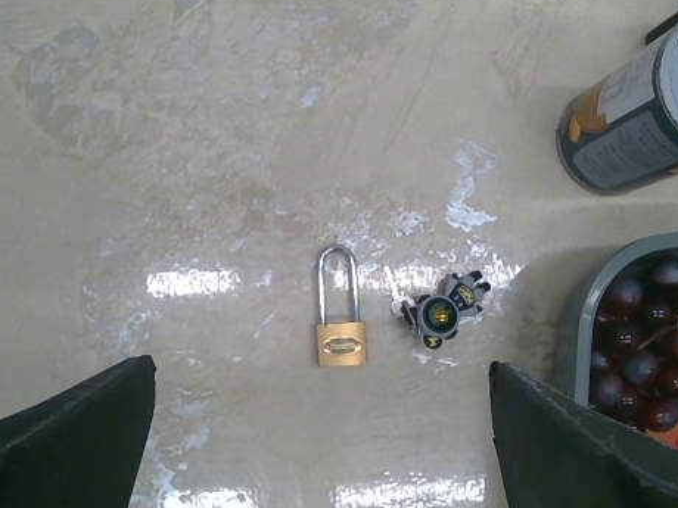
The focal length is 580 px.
[request] Distance from the jaw tips to the small brass padlock near (339,342) along the approach axis?
[reply] The small brass padlock near (339,342) is 12.1 cm ahead.
[request] how much to nudge the hand left or right for the small brass padlock near (339,342)
[reply] Something like 0.2 cm right.
